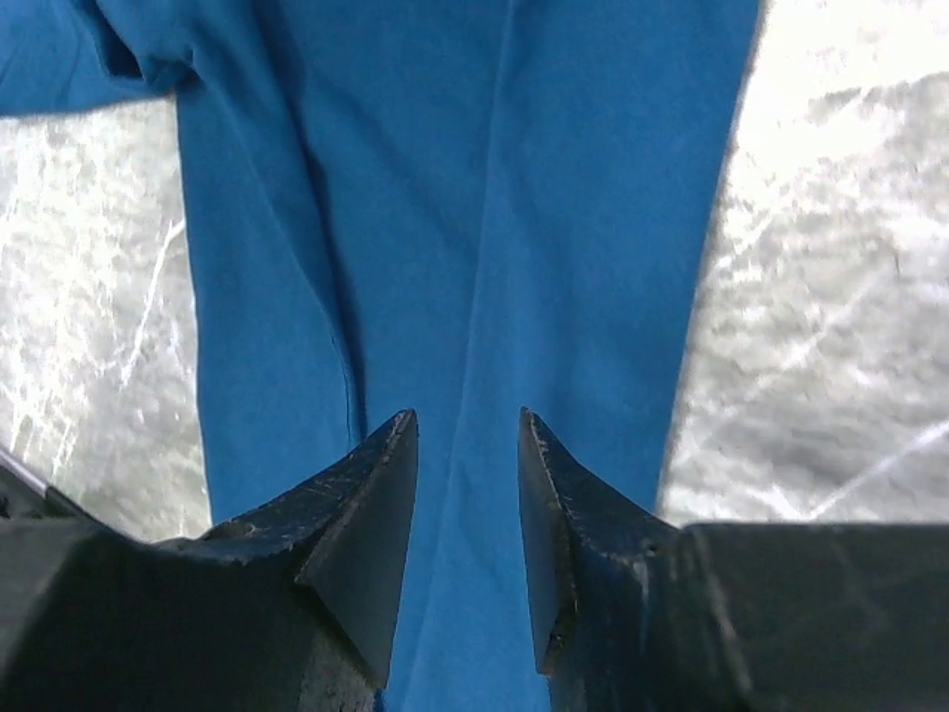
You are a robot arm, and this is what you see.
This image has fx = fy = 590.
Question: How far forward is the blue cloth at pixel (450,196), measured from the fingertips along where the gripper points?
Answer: 9.8 cm from the fingertips.

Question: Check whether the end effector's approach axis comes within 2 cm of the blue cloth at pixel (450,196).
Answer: Yes

